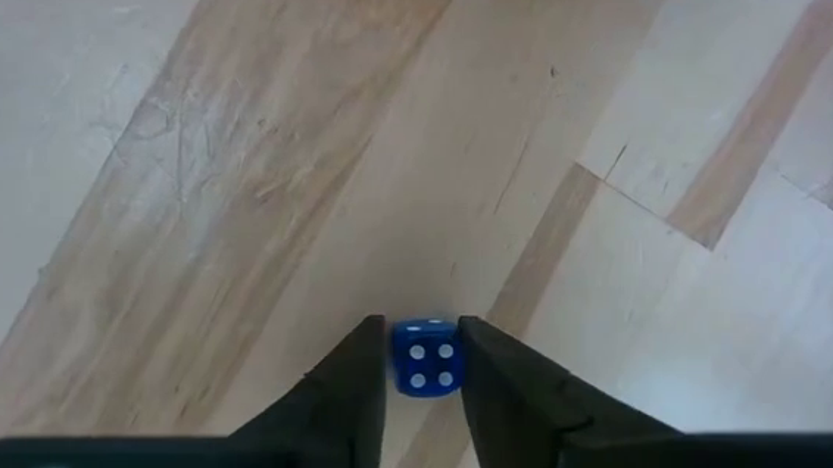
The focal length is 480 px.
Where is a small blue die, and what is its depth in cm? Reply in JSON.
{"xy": [427, 346], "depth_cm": 10.3}
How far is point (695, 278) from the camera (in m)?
0.118
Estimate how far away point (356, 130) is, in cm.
10.4
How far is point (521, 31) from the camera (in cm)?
10.7
